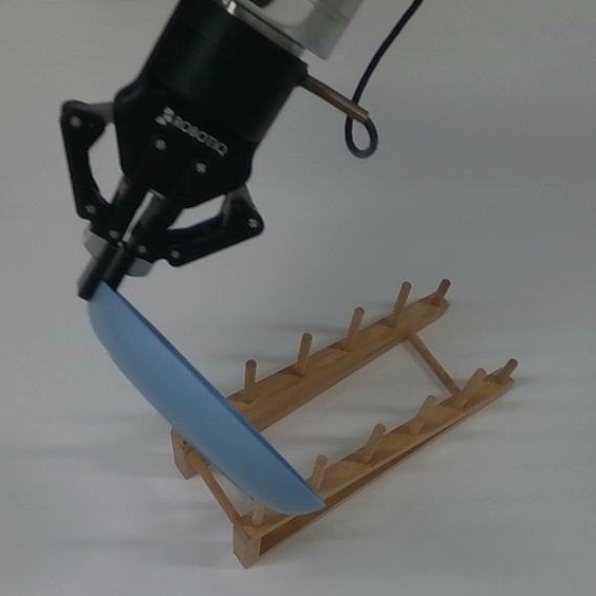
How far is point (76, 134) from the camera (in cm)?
49.2
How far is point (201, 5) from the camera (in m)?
0.467
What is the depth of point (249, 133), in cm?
49.0
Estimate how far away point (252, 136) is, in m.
0.493
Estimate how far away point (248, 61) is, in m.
0.467
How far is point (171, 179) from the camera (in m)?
0.512
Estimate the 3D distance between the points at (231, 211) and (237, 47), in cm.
9.5
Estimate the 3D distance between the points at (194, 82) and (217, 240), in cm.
9.4
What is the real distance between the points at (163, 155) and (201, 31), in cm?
6.7
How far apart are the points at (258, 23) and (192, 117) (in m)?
0.062
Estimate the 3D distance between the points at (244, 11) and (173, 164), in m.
0.089
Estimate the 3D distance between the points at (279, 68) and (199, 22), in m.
0.046
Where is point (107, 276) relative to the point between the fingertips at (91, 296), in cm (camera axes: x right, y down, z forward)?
1.0, -1.1, -0.3
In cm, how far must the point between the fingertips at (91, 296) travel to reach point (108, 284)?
1.6
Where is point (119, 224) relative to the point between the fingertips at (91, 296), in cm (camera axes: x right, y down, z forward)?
2.0, -3.8, -2.8
